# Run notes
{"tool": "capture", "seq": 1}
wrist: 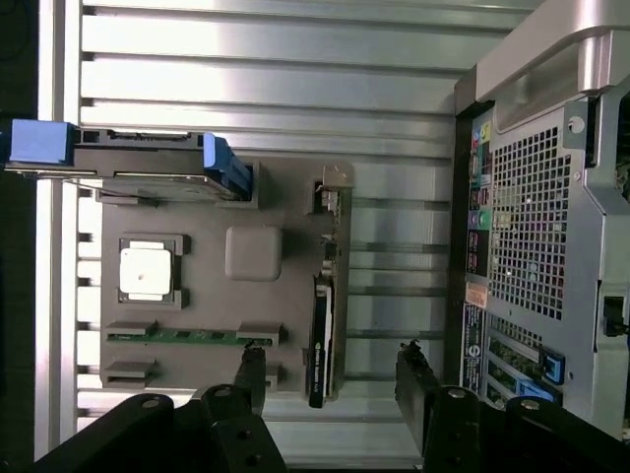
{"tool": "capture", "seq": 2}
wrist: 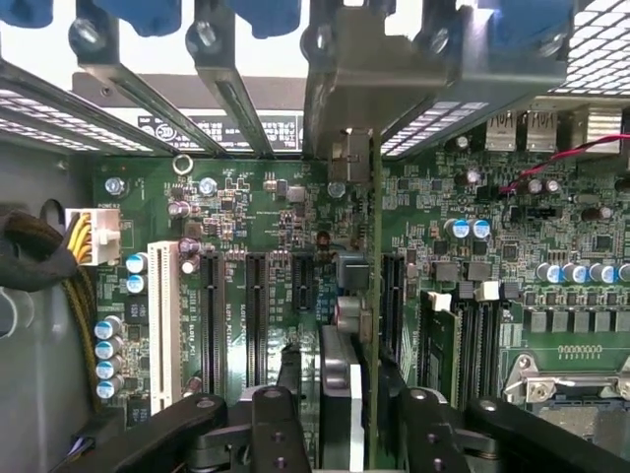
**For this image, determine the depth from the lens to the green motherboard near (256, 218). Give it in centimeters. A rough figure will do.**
18

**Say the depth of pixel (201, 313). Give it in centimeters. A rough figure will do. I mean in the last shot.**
18

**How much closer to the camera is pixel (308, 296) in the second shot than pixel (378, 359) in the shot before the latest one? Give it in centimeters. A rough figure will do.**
18

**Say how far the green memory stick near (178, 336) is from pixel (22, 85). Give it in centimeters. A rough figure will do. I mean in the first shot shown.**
134

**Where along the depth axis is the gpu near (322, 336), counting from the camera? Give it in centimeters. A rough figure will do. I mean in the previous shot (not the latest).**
27

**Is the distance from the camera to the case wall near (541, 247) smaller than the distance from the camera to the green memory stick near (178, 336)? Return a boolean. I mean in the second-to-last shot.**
True

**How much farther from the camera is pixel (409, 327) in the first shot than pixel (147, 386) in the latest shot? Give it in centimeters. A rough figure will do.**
18

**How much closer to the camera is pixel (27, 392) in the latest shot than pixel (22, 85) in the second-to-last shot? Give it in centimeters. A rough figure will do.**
108

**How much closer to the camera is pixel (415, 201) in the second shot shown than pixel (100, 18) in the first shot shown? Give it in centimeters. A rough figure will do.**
16

